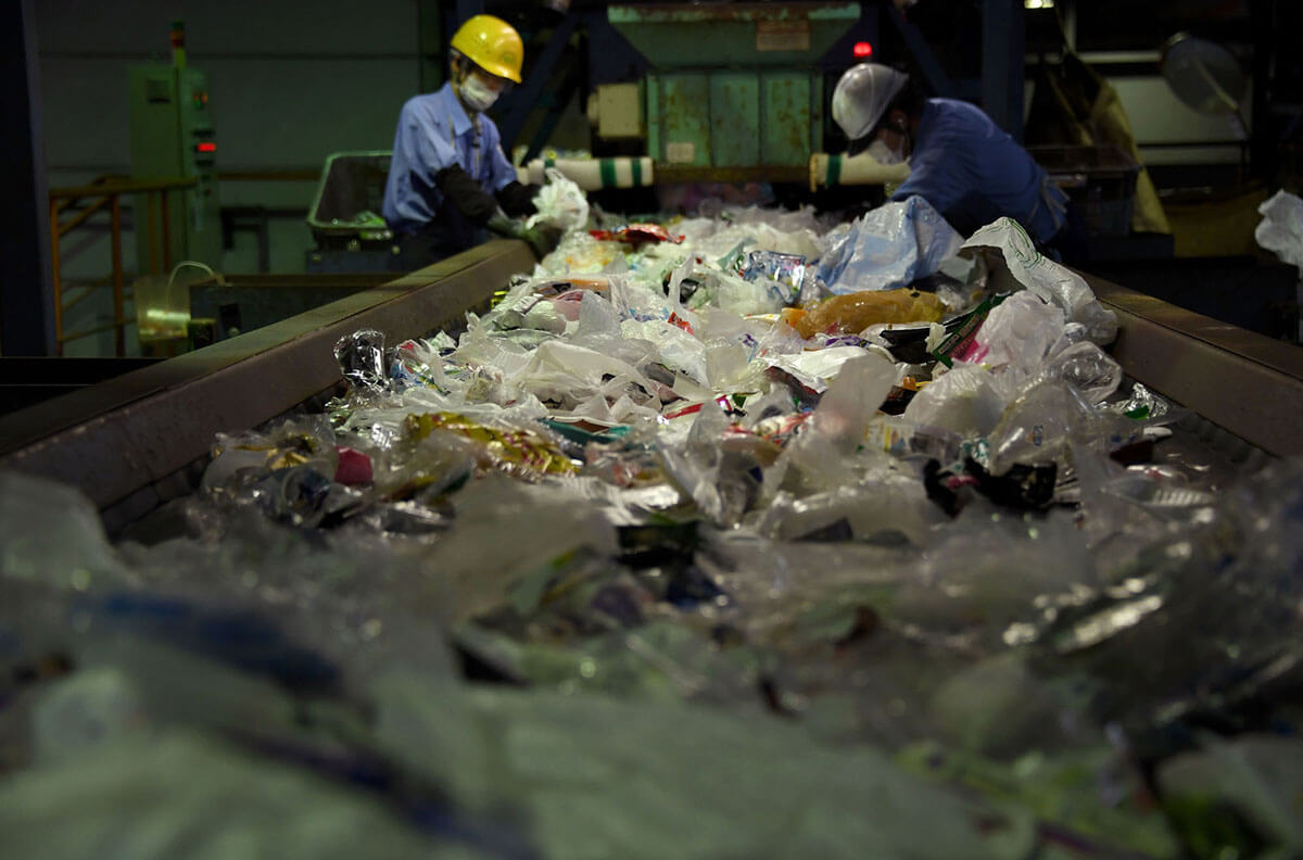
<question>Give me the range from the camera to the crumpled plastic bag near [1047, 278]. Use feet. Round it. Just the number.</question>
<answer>13</answer>
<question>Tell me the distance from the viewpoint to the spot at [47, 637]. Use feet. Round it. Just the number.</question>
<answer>8</answer>
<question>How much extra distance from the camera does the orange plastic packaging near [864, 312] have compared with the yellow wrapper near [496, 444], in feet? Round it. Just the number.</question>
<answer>4</answer>
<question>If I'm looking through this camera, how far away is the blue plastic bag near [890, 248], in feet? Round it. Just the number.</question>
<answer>15</answer>
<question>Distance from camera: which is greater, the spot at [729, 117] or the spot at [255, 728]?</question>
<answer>spot at [729, 117]</answer>
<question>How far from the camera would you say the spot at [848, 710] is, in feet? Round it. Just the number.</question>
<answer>8</answer>
